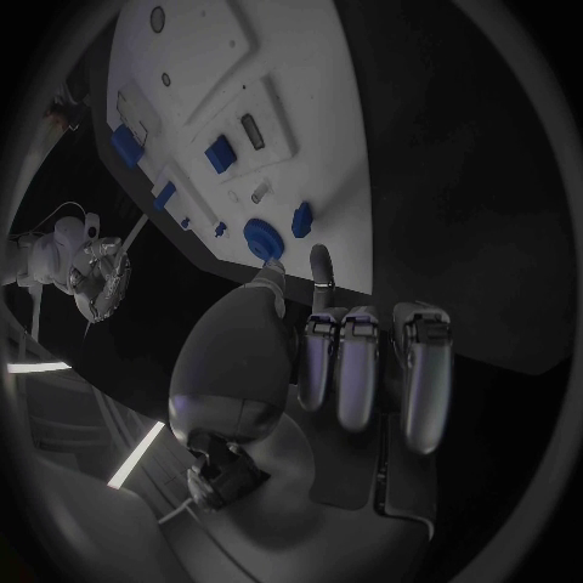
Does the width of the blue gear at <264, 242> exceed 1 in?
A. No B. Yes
B. Yes
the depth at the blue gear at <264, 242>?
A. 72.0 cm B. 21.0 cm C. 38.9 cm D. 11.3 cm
B. 21.0 cm
